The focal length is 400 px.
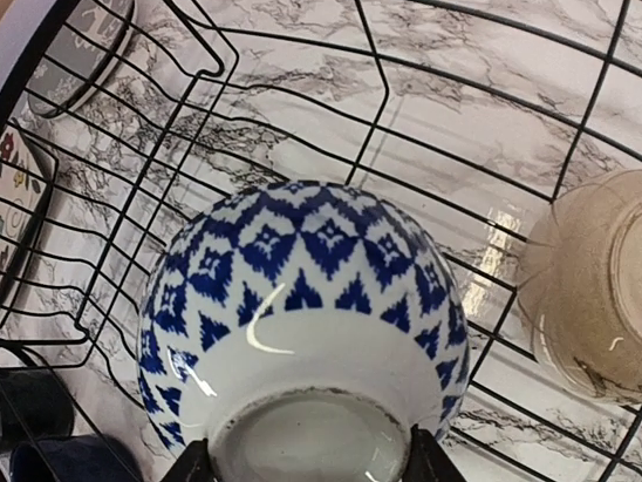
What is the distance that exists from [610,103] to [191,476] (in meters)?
0.29

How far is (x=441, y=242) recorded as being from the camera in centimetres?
23.5

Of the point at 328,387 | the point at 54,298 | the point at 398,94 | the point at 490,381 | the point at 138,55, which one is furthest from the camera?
the point at 138,55

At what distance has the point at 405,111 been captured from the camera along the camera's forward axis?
0.856ft

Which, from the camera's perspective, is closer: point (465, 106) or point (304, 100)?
point (465, 106)

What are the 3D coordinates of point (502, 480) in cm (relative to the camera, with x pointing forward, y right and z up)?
(19.0, 10.7, -13.6)

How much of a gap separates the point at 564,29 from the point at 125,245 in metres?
0.40

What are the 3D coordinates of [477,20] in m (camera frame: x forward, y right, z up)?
(0.256, 0.118, 0.163)

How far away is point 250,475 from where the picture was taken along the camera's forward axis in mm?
82

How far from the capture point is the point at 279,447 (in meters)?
0.08

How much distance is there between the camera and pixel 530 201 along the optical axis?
22.0 cm

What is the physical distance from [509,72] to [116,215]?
0.35 m

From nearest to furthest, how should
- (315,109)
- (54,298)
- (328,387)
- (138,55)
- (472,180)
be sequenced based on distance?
(328,387)
(472,180)
(315,109)
(54,298)
(138,55)

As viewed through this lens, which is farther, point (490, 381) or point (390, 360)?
point (490, 381)

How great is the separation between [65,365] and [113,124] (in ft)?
0.82

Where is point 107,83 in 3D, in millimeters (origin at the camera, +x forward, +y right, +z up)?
(403, -247, 187)

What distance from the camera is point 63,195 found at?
38.8 cm

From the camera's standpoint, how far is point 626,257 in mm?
121

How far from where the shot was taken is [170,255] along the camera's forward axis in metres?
0.11

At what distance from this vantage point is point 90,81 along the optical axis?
1.215 ft

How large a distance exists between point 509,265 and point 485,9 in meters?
0.19

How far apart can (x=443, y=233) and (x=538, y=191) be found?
0.07 meters

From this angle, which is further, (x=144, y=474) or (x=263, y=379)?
(x=144, y=474)
